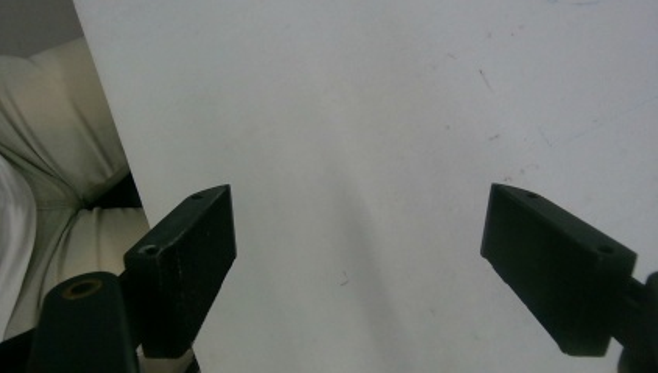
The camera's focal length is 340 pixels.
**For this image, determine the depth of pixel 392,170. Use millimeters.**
Pixel 392,170 sits about 211 mm away.

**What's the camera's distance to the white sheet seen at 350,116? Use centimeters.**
It's about 21.9 cm away.

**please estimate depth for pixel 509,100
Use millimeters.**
I'd estimate 213 mm.

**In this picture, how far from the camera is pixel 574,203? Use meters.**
Approximately 0.200 m.

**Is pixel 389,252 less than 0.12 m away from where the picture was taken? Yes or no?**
No.

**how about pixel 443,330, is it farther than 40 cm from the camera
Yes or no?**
No.

